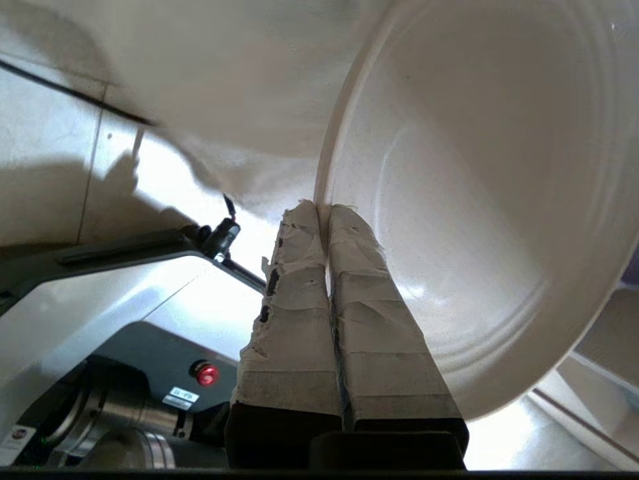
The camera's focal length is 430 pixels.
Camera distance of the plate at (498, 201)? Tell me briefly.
I'd say 8.0 inches.
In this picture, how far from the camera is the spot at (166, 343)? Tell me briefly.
Maybe 18.1 inches.
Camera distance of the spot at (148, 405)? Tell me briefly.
I'd say 20.1 inches.
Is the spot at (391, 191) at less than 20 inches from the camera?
Yes.
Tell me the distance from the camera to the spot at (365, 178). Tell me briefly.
Its depth is about 6.5 inches.
